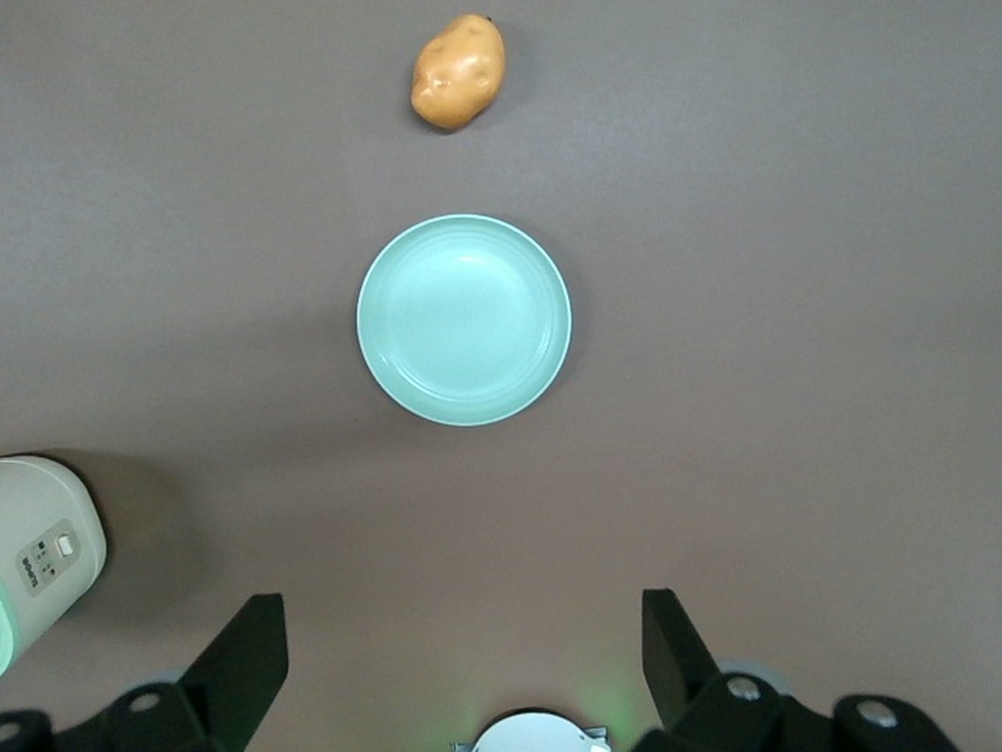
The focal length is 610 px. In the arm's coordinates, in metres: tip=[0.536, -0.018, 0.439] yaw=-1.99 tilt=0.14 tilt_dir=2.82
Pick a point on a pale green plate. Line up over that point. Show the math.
Pale green plate: pixel (464, 304)
Going straight down, the gripper lands at: (492, 312)
Error right in the picture ≈ -0.026 m
Error up in the picture ≈ 0.009 m
Picture right, in the arm's axes = (cos(yaw), sin(yaw)) = (cos(-1.99), sin(-1.99)) = (-0.407, -0.913)
Picture up, in the arm's axes = (-sin(yaw), cos(yaw)) = (0.913, -0.407)
Move = error right × picture right + error up × picture up = -0.026 × (-0.407, -0.913) + 0.009 × (0.913, -0.407) = (0.019, 0.020) m
New position = tip + move = (0.536, -0.018) + (0.019, 0.020) = (0.555, 0.002) m
Length of the move = √(0.019² + 0.020²) = 0.028 m
Lined up before the move (within 0.02 m)? 0.028 ≥ 0.02, so no
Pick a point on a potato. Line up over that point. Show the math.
Potato: pixel (461, 66)
Going straight down, the gripper lands at: (492, 312)
Error right in the picture ≈ -0.018 m
Error up in the picture ≈ 0.205 m
Picture right, in the arm's axes = (cos(yaw), sin(yaw)) = (cos(-1.99), sin(-1.99)) = (-0.407, -0.913)
Picture up, in the arm's axes = (-sin(yaw), cos(yaw)) = (0.913, -0.407)
Move = error right × picture right + error up × picture up = -0.018 × (-0.407, -0.913) + 0.205 × (0.913, -0.407) = (0.194, -0.067) m
New position = tip + move = (0.536, -0.018) + (0.194, -0.067) = (0.730, -0.085) m
Length of the move = √(0.194² + (-0.067)²) = 0.205 m
Lined up before the move (within 0.02 m)? 0.205 ≥ 0.02, so no
